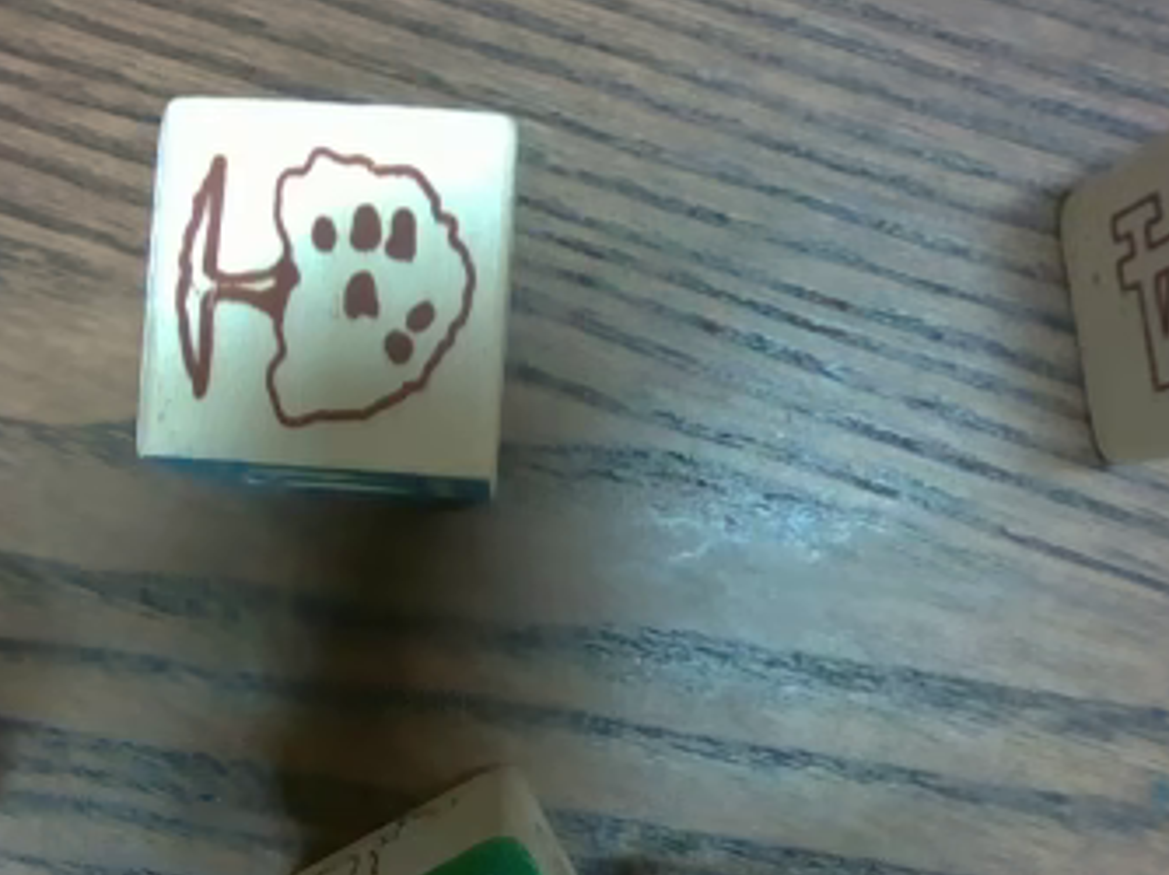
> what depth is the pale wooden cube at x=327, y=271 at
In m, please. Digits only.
0.093
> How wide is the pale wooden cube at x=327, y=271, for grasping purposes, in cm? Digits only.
3.0
